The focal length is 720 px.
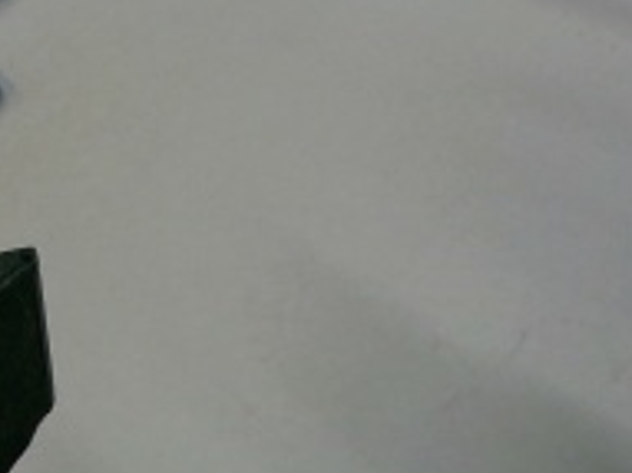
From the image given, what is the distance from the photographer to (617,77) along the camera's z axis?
18.0cm

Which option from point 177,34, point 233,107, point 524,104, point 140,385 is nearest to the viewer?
point 140,385

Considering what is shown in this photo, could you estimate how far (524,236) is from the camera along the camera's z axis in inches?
6.33

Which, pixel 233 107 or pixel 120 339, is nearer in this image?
pixel 120 339

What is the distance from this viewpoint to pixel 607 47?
18.7 centimetres

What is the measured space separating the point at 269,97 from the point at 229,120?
13 mm

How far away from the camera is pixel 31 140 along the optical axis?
0.700 ft

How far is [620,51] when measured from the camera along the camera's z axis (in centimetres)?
18.5

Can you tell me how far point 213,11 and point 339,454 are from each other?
15.0cm

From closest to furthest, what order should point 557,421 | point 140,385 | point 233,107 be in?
1. point 557,421
2. point 140,385
3. point 233,107

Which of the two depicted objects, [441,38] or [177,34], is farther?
[177,34]

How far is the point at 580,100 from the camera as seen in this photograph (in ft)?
0.587

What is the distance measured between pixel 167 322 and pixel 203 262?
17mm

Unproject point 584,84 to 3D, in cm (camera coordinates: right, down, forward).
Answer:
(6.9, -3.9, 18.2)

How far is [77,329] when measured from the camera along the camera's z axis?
0.565ft

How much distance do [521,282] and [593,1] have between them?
9.3 cm

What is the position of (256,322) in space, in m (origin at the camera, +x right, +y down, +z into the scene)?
(-0.013, 0.019, 0.163)

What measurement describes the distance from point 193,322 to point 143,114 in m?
0.074

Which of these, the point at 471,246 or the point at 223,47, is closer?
the point at 471,246

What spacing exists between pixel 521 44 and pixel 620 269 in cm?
7.4

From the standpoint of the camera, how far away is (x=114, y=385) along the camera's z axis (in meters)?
0.161

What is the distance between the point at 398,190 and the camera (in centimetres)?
17.6

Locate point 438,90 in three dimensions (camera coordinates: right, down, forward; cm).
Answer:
(3.3, -3.9, 19.1)
